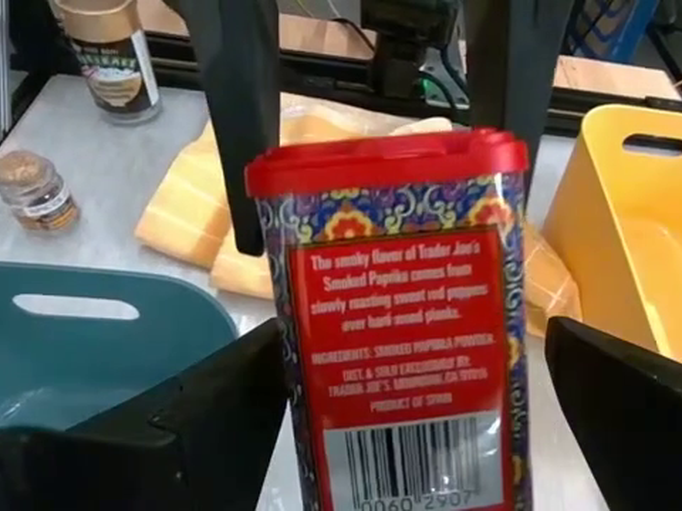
If someone looks at a mirrored copy of this photo, which side, right or left, should they search for the glossy teal plastic bin at <20, 368>? Answer: Right.
Would you be wrong to say the spice jar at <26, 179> is in neither the centre nor the right of the picture? Answer: No.
